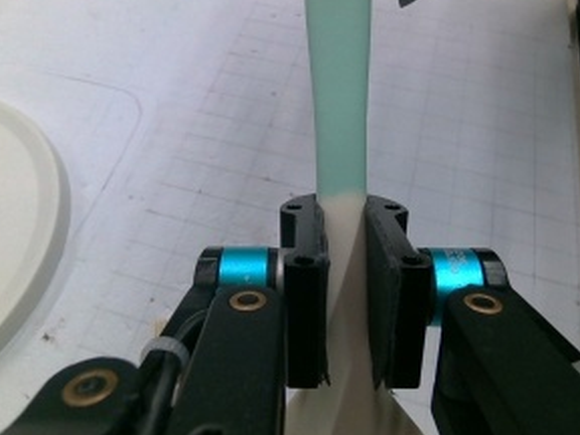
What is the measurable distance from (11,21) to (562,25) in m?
0.42

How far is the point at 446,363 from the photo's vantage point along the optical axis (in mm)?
71

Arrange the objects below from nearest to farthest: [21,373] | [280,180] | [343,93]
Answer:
[343,93] < [21,373] < [280,180]

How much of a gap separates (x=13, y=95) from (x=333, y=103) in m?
0.28

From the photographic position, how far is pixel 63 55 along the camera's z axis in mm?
312

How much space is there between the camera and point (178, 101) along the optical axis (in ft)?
0.95

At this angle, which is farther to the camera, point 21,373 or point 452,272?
point 21,373

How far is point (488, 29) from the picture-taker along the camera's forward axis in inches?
12.86

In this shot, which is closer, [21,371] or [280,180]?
[21,371]

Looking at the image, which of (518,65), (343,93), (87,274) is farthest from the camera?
(518,65)

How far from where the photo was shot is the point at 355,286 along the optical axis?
0.10m

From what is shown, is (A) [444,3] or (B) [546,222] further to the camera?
(A) [444,3]

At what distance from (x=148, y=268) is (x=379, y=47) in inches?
8.76

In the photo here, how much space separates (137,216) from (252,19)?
18.2 cm

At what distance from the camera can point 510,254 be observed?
0.772ft

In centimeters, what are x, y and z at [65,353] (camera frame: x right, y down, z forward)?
(-10.8, 6.5, 21.2)

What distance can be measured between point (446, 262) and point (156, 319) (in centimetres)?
17.3

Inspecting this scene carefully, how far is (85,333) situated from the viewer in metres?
0.22

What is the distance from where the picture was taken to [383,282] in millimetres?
82

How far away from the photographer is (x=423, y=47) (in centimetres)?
31.6

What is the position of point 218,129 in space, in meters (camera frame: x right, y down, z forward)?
(-0.045, -0.056, 0.278)

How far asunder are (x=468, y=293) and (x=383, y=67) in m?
0.27

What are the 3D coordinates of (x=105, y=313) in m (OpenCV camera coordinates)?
(-0.092, 0.048, 0.221)
